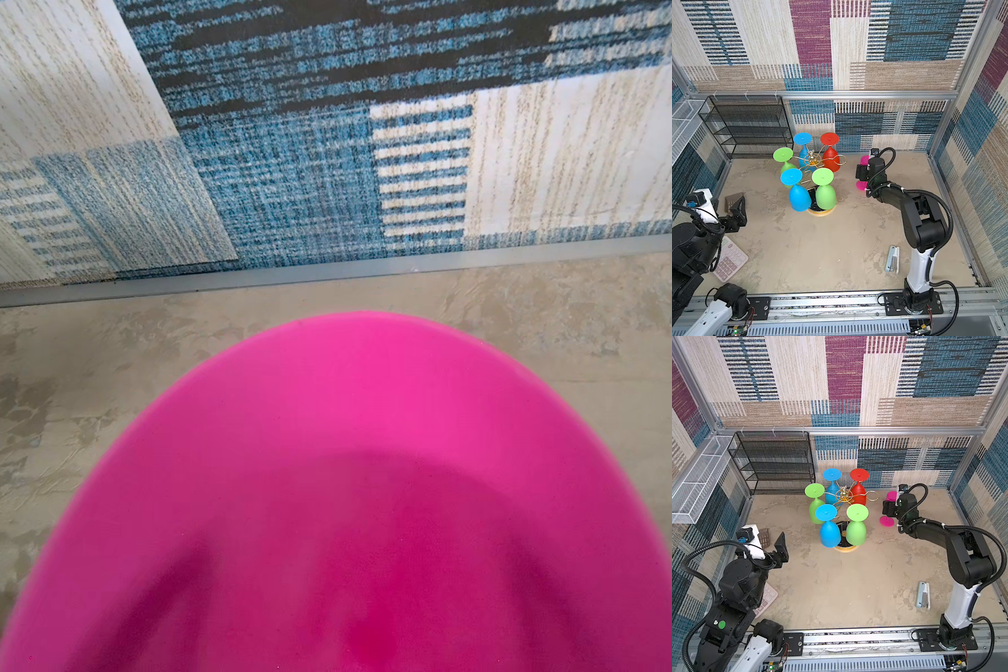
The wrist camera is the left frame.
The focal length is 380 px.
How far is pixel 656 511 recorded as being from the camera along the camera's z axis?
0.18 m

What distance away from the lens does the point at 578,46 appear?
0.703ft

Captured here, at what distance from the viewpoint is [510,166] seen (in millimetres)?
273

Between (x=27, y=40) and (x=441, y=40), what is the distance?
0.26m

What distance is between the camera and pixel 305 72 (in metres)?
0.24

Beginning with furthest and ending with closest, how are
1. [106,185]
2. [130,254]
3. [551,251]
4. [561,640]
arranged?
1. [130,254]
2. [106,185]
3. [551,251]
4. [561,640]

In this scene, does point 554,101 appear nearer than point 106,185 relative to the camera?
Yes

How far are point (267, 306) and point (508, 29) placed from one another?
23.7 cm

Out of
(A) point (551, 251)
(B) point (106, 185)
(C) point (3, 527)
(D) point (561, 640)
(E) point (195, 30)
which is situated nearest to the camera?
(D) point (561, 640)

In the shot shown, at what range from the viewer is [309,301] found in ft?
1.01

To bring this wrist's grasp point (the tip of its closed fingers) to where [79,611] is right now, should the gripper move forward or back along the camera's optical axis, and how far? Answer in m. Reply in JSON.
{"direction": "back", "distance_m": 0.026}

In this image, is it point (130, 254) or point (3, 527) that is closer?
point (3, 527)

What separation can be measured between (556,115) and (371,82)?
0.13 m

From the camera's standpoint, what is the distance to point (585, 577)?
72 mm

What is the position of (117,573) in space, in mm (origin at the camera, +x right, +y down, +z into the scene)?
(-42, 43, 77)

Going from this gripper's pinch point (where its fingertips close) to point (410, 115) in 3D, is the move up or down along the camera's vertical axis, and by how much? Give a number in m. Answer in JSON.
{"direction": "up", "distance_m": 0.192}

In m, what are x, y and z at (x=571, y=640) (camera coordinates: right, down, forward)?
(0.050, 0.060, 0.076)

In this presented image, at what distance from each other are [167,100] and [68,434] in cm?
23.0

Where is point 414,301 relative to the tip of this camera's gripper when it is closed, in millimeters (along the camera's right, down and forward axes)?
(55, -74, 190)

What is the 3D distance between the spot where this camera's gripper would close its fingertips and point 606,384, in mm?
205

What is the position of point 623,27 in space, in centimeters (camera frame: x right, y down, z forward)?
(16.6, -16.7, 20.4)

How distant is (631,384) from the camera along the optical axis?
217mm

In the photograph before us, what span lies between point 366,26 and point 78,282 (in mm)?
363

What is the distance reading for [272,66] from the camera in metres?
0.24

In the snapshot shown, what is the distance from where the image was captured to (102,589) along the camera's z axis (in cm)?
7.3

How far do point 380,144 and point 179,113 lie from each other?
0.471 ft

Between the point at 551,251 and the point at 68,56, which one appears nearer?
the point at 68,56
